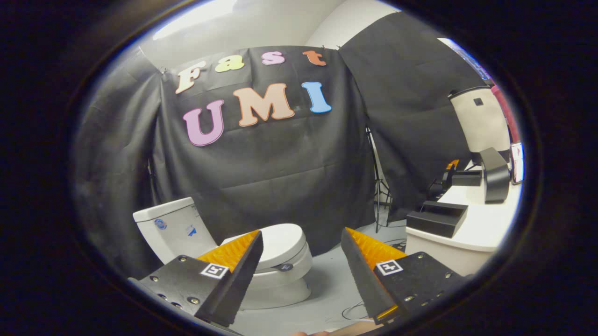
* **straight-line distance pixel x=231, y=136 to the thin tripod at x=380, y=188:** 46 inches.
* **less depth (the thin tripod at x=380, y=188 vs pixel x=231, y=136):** Pixel x=231, y=136.
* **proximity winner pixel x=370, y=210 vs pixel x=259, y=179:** Pixel x=259, y=179.
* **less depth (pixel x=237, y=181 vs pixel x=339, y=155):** Pixel x=237, y=181.
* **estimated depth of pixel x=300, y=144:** 37 inches.
